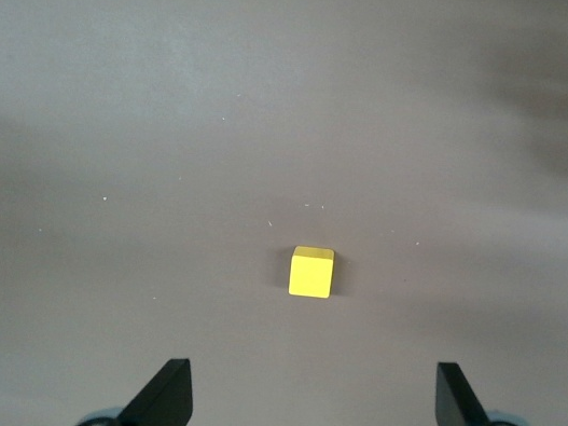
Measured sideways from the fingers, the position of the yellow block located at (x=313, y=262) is 2.4 centimetres to the left.
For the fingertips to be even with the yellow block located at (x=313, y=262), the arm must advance 33.1 centimetres.
